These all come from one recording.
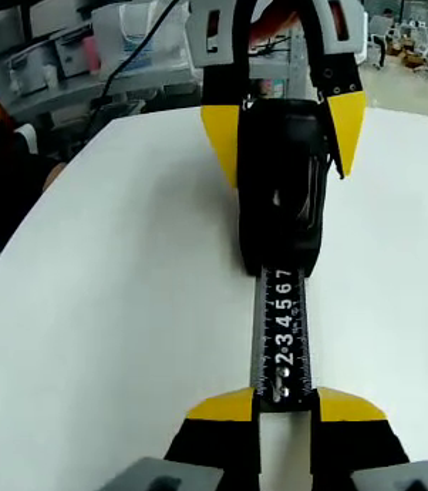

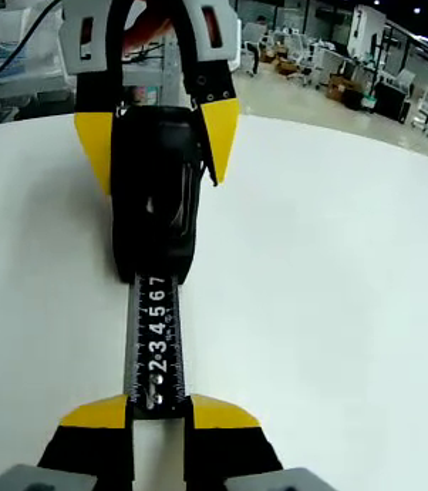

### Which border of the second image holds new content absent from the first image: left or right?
right

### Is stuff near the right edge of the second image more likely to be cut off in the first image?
yes

